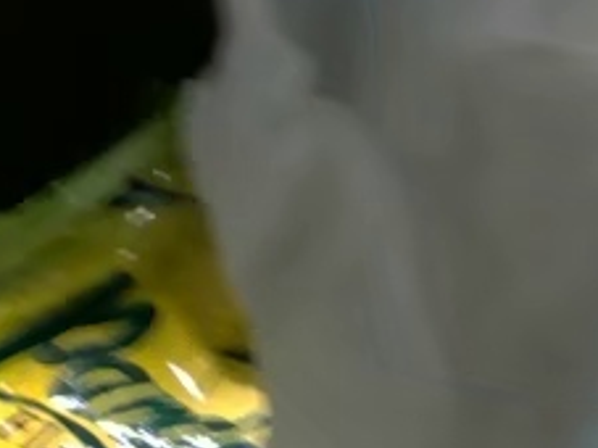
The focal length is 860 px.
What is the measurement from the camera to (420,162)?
0.081 m

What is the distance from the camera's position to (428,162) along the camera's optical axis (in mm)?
81

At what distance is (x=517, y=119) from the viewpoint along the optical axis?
8.1 cm

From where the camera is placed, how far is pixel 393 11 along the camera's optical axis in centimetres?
7.8

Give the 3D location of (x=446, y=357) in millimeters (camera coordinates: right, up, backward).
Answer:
(13, -12, -83)

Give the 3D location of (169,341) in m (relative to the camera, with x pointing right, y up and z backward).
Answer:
(-0.013, -0.011, -0.083)

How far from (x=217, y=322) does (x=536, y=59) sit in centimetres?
3.9

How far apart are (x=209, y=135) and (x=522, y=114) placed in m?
0.029

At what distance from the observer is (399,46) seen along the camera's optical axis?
7.9 centimetres

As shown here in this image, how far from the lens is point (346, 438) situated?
0.084 meters

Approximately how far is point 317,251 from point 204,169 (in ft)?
0.042

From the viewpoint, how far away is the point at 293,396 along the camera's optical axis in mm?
83

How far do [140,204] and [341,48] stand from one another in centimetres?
2.4

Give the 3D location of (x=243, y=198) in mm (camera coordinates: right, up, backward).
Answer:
(-5, 2, -79)

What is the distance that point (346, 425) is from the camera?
84 millimetres

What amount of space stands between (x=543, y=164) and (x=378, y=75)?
0.017 metres

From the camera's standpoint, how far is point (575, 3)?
81mm
